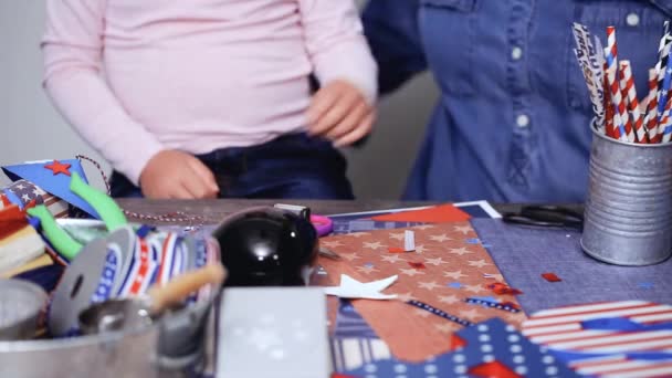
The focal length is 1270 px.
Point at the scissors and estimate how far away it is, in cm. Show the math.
Location: (546, 217)
Edges: (503, 216), (583, 219)
Apparent size = sqrt((583 - 503)^2 + (219 - 216)^2) = 80 px
True size: about 8.3 cm
Distance from the camera = focal length * true size / apparent size = 1270 * 8.3 / 80 = 131.8 cm
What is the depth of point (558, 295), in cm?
116.7
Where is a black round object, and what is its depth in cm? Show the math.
Location: (266, 248)
Edges: (219, 243), (316, 251)
Apparent size = sqrt((316 - 219)^2 + (251 - 243)^2) = 97 px
True size: about 8.7 cm
Distance from the camera = focal length * true size / apparent size = 1270 * 8.7 / 97 = 113.9 cm
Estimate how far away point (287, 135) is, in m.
1.65
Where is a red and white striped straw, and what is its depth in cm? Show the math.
Location: (617, 88)
Edges: (608, 27), (625, 140)
Apparent size = sqrt((625 - 608)^2 + (140 - 27)^2) = 114 px
True size: about 10.9 cm
Distance from the camera = focal length * true size / apparent size = 1270 * 10.9 / 114 = 121.4 cm
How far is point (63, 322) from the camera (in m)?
0.99
